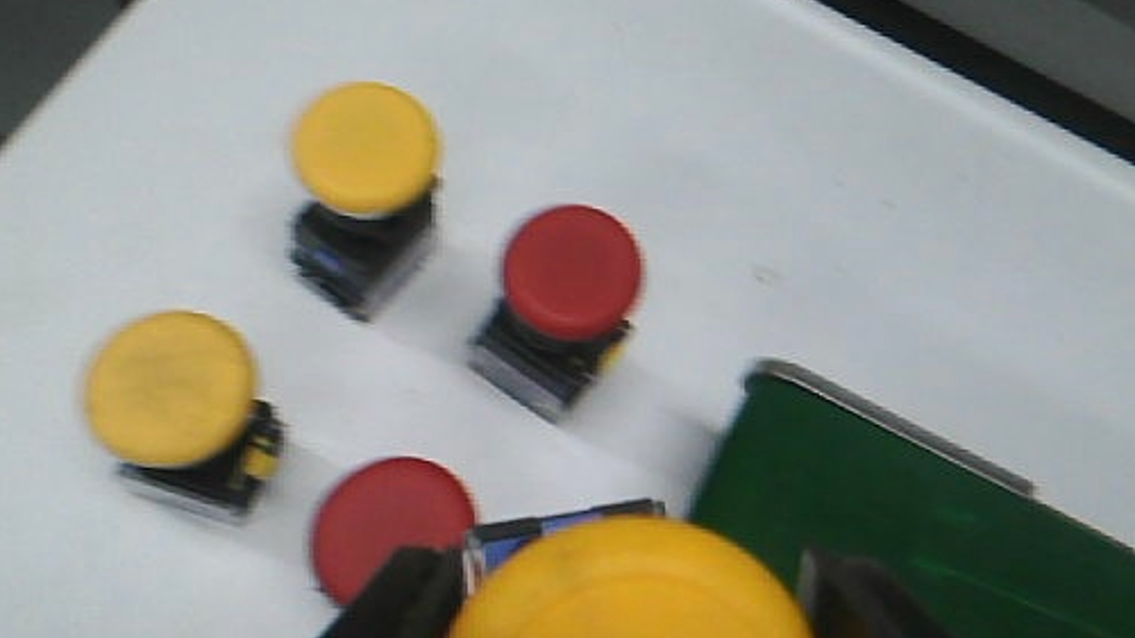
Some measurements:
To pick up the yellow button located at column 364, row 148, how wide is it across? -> approx. 0.036 m
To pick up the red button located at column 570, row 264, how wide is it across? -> approx. 0.035 m
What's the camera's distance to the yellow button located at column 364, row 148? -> approx. 0.284 m
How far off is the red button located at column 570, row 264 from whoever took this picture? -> approx. 0.283 m
